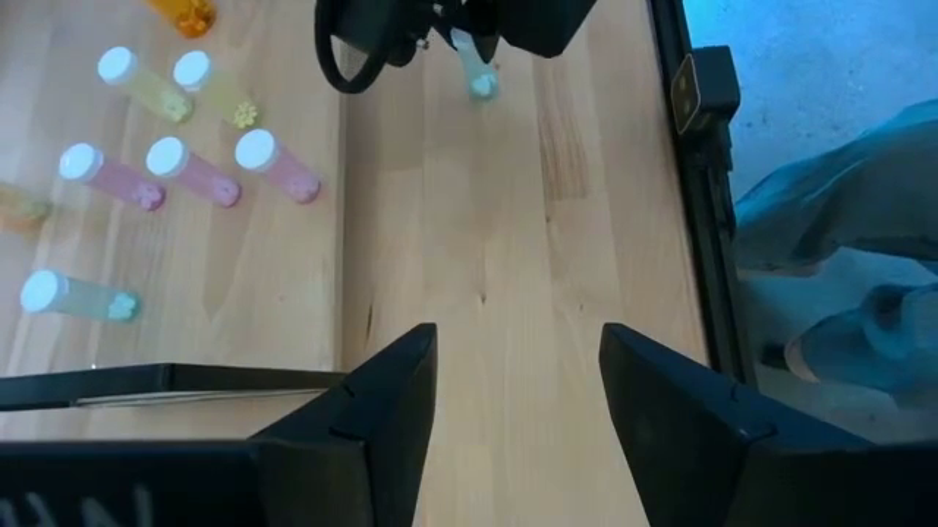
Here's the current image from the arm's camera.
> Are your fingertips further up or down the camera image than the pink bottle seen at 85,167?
down
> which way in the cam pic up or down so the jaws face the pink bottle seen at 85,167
up
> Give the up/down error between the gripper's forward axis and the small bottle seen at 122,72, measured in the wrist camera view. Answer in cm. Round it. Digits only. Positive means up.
+7
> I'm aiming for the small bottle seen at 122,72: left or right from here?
left
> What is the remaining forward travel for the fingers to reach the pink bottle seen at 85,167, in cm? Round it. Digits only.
22
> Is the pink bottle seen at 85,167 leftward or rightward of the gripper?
left
